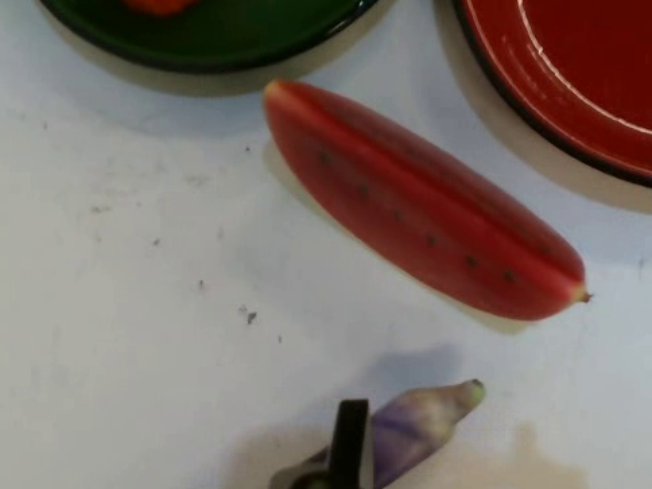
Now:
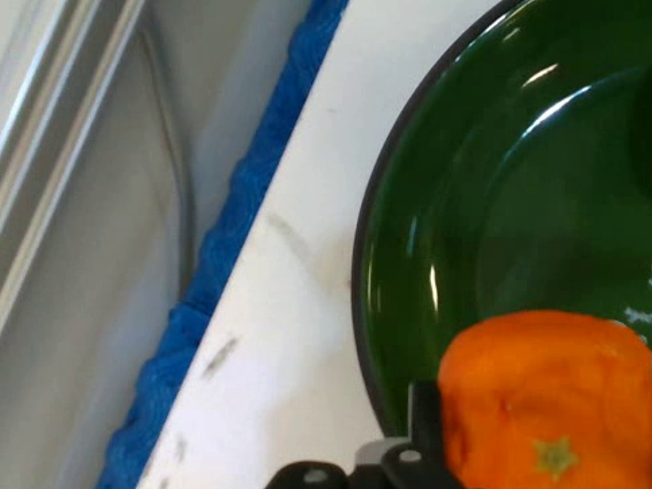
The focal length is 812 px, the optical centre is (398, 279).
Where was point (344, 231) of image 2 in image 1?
out of view
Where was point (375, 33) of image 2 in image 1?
out of view
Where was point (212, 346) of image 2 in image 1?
out of view
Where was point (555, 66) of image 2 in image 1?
out of view
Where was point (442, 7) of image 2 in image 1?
out of view
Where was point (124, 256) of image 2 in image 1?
out of view
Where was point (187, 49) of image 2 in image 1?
out of view
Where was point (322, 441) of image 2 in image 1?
[33, 76]
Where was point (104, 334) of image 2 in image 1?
out of view
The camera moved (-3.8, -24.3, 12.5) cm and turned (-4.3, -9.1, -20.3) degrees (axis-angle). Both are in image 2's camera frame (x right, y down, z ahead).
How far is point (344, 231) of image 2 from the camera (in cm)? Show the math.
Same point in image 1: out of view, so can't triangulate
Depth: about 31.0 cm
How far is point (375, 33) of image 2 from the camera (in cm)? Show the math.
Same point in image 1: out of view, so can't triangulate
Depth: about 31.3 cm
